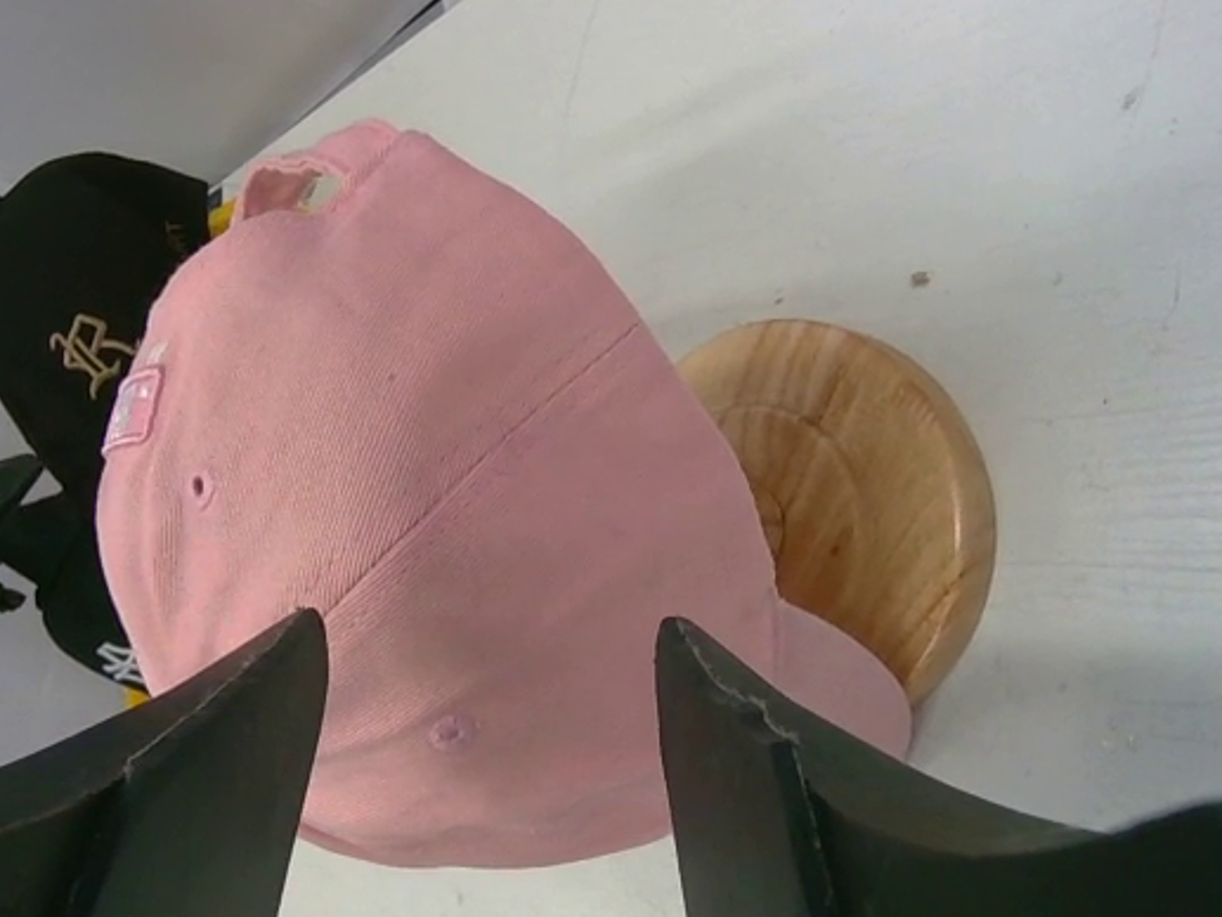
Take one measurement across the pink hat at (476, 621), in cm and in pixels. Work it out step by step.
Real size ≈ 16.3 cm
Edges: (212, 243), (634, 845)
Size in the image = √((634 - 212)² + (845 - 243)²) = 735 px
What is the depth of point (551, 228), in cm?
19.0
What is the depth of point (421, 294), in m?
0.178
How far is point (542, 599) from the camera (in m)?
0.180
